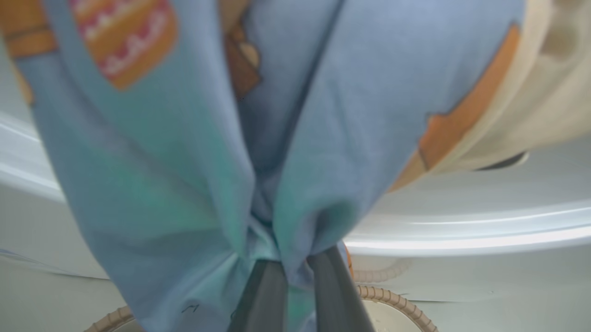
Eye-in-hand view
<question>I'm checking: the point at (x=45, y=287) further than 60cm from the camera? (Y/N)</question>
<answer>N</answer>
